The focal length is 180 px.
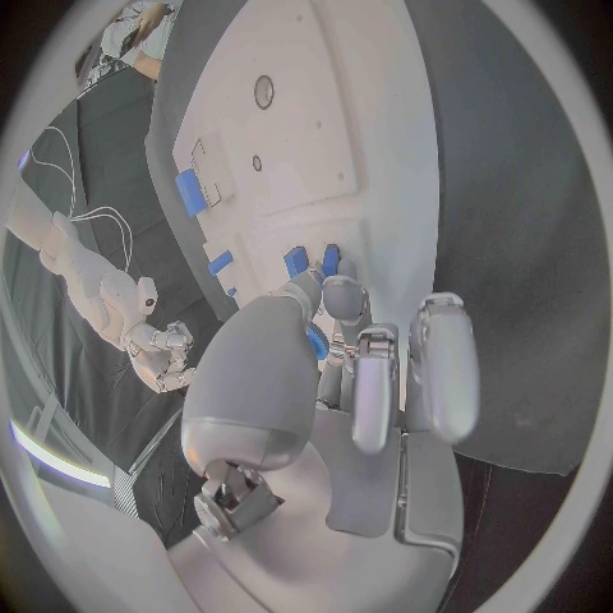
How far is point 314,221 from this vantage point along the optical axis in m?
0.14

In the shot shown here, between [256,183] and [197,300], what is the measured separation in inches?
47.91

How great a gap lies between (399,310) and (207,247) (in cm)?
34.4

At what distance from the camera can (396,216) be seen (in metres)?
0.10

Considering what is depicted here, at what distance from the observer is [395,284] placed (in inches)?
4.90

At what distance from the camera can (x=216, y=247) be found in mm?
279

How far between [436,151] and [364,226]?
6.3cm

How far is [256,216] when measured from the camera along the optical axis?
7.14 inches

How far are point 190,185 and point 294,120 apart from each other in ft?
0.71

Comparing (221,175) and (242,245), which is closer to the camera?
(221,175)

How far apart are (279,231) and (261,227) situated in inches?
1.27

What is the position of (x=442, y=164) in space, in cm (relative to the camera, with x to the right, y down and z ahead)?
(7.6, -6.6, 6.8)

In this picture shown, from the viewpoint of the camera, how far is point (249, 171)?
0.14 m

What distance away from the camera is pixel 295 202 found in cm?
13.3

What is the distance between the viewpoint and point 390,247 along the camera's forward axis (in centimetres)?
11.2

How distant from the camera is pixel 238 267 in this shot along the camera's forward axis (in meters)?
0.26

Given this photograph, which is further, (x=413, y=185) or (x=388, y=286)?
(x=388, y=286)

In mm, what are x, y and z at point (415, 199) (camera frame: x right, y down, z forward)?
(64, -53, 85)

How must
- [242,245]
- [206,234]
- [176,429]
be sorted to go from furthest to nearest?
[176,429] > [206,234] > [242,245]

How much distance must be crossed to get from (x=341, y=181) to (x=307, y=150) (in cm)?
3.2

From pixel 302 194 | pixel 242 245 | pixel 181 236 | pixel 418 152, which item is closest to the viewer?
pixel 418 152

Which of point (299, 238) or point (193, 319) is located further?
point (193, 319)

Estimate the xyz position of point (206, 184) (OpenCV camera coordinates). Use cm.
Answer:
(-13.6, -13.1, 18.1)
